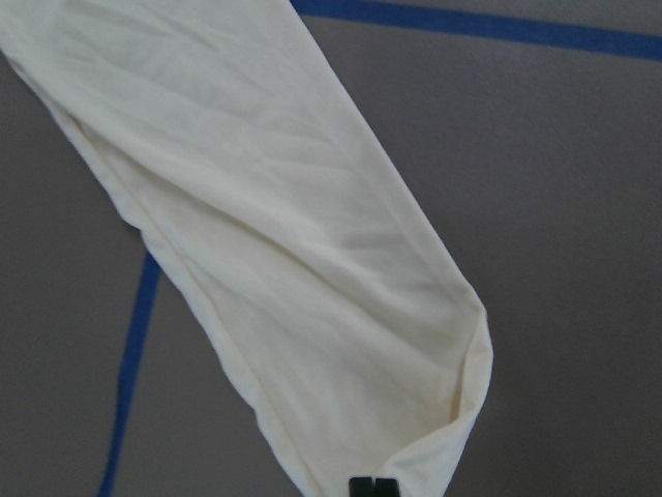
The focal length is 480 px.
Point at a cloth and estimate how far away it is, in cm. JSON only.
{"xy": [208, 113], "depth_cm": 24.0}
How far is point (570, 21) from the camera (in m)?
0.213
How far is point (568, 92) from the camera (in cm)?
21.2
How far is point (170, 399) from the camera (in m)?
0.247
